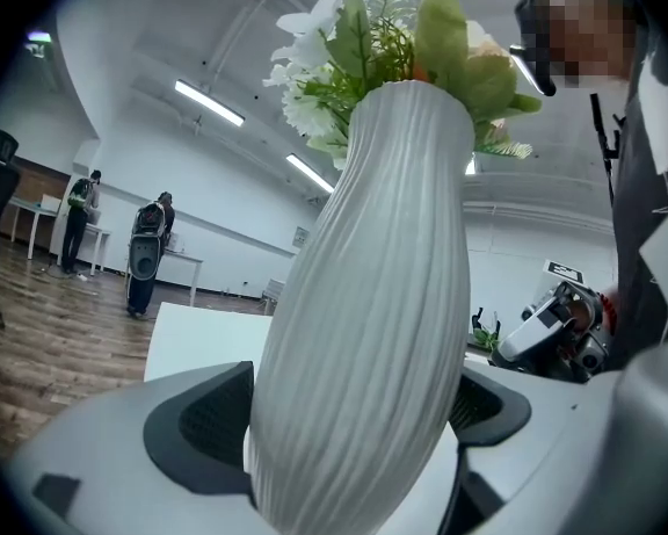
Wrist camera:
How far from the camera would you say point x=400, y=243 is in cm? Digits only. 7.5
Please compare point x=204, y=153 and point x=441, y=392 and say which is nearer to the camera. point x=441, y=392
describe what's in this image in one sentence A wrist or gripper camera view of a vase of flowers held between gripper jaws, in a large room with wood-look flooring, tables and a few people.
How far from the camera would you say the white ribbed vase at x=364, y=325 is in cm? Digits only. 6.7
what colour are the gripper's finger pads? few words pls Black or dark grey
I'm wondering how far point x=223, y=275 is from the white ribbed vase at x=364, y=325. Report lengths in cm. Digits only. 474.1
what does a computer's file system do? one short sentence It organises how files are stored on and retrieved from a drive.
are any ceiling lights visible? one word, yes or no Yes
